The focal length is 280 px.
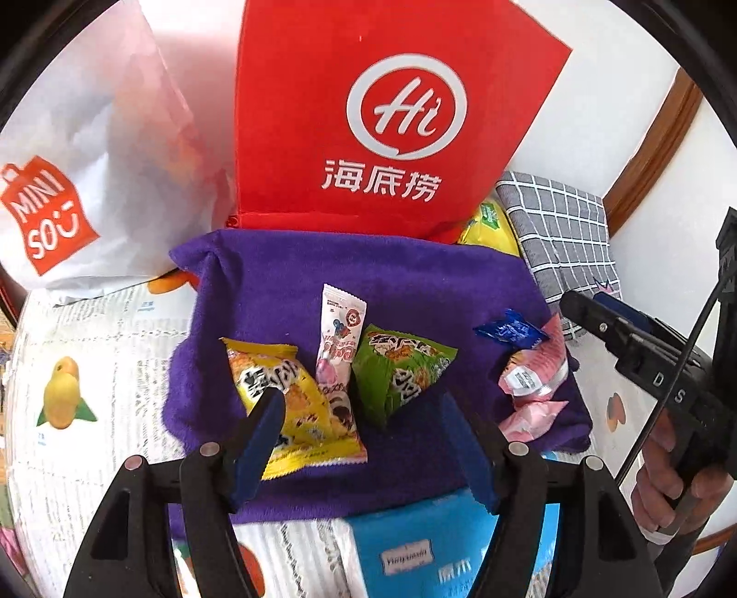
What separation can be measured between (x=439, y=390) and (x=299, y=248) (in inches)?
6.44

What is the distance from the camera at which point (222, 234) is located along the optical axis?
0.199 meters

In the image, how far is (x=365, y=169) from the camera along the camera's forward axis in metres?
0.190

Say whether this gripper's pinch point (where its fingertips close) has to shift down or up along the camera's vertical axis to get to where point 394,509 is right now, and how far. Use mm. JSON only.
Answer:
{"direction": "down", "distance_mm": 66}

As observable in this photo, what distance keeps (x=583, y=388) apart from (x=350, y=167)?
0.358 m

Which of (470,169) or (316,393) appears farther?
(470,169)

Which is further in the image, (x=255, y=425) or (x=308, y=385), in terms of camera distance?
(x=308, y=385)

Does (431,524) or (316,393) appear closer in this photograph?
(431,524)

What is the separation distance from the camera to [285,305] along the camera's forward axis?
221mm

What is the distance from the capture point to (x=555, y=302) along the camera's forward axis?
0.887ft

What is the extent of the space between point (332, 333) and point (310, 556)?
0.513 feet

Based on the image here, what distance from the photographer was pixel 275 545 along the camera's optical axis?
0.132m

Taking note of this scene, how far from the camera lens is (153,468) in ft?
0.203

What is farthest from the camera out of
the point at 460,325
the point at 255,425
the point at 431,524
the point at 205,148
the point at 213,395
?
the point at 460,325

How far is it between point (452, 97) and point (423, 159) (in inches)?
2.24

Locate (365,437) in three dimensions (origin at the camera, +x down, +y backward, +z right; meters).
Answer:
(0.081, -0.182, 0.001)

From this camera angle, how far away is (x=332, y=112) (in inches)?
5.63

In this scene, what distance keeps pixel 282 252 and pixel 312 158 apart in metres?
0.084

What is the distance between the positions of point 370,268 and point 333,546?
228mm

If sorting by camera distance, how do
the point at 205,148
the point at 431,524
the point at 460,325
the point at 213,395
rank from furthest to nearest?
the point at 460,325 > the point at 205,148 > the point at 213,395 > the point at 431,524

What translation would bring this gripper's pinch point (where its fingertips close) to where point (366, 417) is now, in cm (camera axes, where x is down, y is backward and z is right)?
(2.9, -4.6, 0.2)

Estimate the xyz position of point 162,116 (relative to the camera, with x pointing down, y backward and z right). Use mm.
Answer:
(-134, -113, -133)

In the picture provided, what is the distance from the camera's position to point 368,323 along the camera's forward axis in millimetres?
232

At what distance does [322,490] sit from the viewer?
154 millimetres

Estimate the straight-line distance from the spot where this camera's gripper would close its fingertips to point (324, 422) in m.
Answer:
0.030

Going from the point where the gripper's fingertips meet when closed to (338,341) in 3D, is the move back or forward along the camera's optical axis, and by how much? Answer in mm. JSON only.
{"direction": "forward", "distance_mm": 59}

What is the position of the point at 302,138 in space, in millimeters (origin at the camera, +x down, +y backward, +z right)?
(-120, -156, -40)
